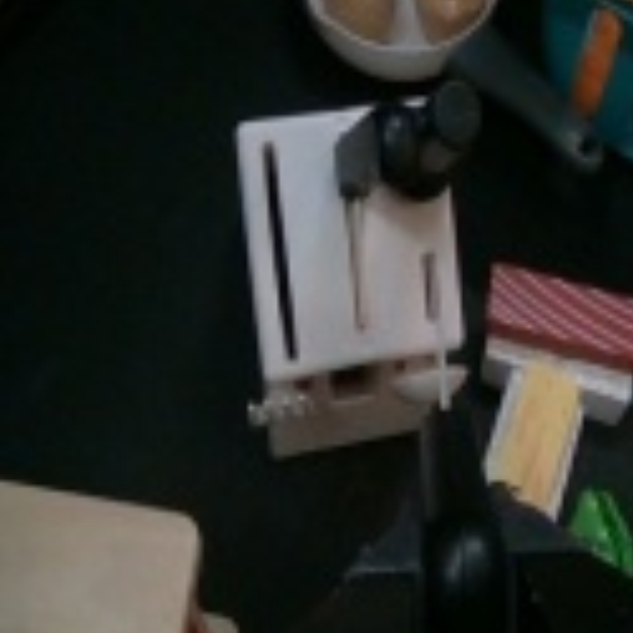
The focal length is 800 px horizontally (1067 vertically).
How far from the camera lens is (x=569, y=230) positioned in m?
0.371

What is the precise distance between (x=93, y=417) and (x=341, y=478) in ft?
0.358

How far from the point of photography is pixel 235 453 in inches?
13.57

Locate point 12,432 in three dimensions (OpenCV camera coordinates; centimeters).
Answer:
(-12.8, 3.8, 35.9)

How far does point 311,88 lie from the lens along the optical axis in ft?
1.360

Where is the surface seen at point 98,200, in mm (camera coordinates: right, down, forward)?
(-101, -40, 399)

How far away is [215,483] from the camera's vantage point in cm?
34.1

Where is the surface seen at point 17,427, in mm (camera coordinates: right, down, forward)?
(-126, 37, 359)

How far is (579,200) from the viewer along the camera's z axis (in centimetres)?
37.7

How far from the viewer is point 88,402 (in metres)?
0.361

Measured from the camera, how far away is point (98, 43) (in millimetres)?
435

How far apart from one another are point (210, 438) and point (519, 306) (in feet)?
0.451

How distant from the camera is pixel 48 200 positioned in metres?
0.401

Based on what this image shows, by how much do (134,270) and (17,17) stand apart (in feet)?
0.429

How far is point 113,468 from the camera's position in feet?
1.141
